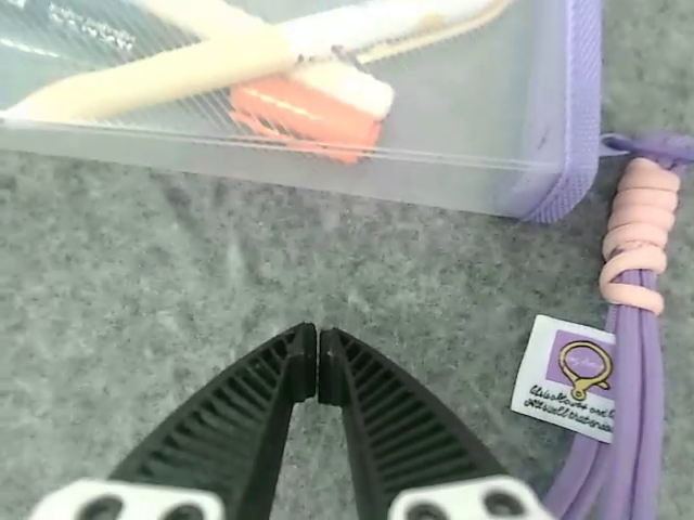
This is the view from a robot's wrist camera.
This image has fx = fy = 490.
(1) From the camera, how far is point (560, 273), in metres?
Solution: 0.144m.
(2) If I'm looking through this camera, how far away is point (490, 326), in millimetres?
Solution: 140mm.
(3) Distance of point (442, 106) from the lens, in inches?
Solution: 5.8in.
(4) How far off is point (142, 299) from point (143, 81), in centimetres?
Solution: 5.7cm.
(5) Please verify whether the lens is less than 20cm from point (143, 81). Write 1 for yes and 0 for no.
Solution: 1
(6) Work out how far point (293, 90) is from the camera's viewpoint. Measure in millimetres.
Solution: 127mm.
